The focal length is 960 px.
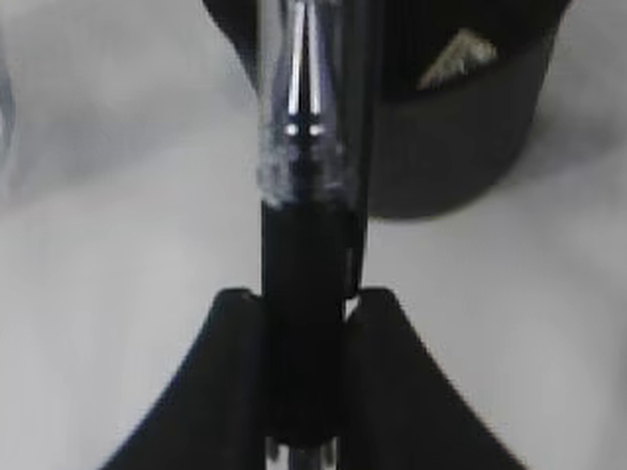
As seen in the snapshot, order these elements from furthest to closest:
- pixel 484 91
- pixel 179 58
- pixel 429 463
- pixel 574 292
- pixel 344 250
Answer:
pixel 179 58, pixel 574 292, pixel 484 91, pixel 344 250, pixel 429 463

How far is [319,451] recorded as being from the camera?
4.72 inches

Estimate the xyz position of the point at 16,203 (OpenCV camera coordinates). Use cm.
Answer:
(-9.1, -1.0, 29.7)

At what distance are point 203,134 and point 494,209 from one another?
0.090m

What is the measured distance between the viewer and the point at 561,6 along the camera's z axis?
180mm

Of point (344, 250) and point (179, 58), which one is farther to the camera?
point (179, 58)

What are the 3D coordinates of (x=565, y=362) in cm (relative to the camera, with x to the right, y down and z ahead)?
(6.7, 3.4, 26.6)

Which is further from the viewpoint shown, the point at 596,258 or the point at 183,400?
the point at 596,258

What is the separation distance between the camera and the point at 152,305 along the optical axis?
28.4cm

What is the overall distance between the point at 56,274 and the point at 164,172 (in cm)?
4.4

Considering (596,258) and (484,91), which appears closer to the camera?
(484,91)

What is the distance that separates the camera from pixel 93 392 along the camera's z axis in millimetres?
282

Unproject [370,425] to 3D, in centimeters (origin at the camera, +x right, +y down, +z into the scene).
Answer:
(0.5, 1.7, 8.9)

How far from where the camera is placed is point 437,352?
0.271 m

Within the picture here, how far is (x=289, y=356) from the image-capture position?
0.370ft

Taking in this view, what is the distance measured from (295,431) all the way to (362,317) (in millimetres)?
17

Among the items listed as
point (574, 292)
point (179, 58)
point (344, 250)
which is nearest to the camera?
point (344, 250)

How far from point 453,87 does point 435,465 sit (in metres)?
0.110

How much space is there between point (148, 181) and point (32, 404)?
0.071 meters

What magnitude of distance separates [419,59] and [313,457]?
7.14 inches

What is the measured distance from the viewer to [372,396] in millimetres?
93

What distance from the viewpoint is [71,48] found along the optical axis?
0.304 meters

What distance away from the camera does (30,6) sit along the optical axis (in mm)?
309
